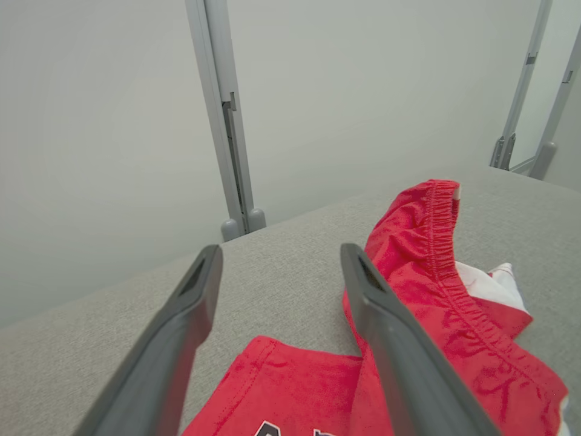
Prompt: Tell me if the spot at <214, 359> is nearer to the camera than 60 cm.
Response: Yes.

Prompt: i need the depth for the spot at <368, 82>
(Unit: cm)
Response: It's about 66.9 cm away.

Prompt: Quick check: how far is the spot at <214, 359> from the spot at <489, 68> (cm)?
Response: I get 104.7 cm.

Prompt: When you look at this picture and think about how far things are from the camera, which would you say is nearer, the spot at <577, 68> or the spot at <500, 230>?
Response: That's the spot at <500, 230>.

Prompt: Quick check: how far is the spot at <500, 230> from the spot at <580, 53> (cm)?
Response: Just about 92.0 cm.

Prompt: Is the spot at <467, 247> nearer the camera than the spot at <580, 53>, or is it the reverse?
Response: It looks like the spot at <467, 247> is nearer.

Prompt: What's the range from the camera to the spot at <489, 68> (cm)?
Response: That's 85.1 cm.

